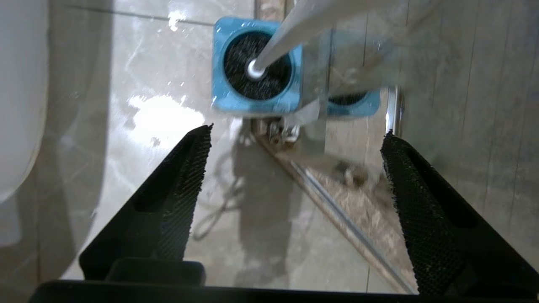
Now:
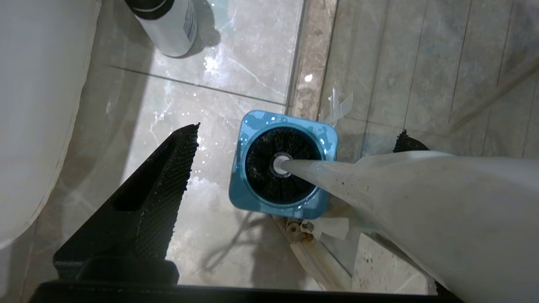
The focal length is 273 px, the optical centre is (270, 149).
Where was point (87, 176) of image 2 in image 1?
[73, 122]
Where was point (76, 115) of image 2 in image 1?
[48, 61]
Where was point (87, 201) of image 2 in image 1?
[79, 145]
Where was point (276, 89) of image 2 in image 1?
[242, 14]
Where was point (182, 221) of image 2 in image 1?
hidden
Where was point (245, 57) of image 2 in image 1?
out of view
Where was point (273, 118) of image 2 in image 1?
[242, 24]
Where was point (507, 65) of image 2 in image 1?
out of view
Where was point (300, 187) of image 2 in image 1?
[274, 85]
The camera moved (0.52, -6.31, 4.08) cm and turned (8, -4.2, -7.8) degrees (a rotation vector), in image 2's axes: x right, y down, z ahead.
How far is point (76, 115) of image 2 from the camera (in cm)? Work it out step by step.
In image 1: (48, 61)
Lens distortion: small
With the camera's turn undone = (48, 61) rotated by (-8, 4.2, 7.8) degrees = (97, 80)
Shift in y = 80 - 115 = -35 px
Pixels from centre = 80 - 149 = -69 px
Depth = (focal length × move down - pixels from centre × move ahead) / shift = (273 × (-6.31) - (-69) × 4.08) / (-35) = (-1722.63 - (-281.52)) / (-35) = -1441.11 / (-35) = 41.2 cm
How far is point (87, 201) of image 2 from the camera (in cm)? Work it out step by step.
In image 1: (79, 145)
Lens distortion: small
With the camera's turn undone = (79, 145) rotated by (-8, 4.2, 7.8) degrees = (107, 159)
Shift in y = 159 - 201 = -42 px
Pixels from centre = 159 - 149 = 10 px
Depth = (focal length × move down - pixels from centre × move ahead) / shift = (273 × (-6.31) - 10 × 4.08) / (-42) = (-1722.63 - 40.8) / (-42) = -1763.43 / (-42) = 42.0 cm
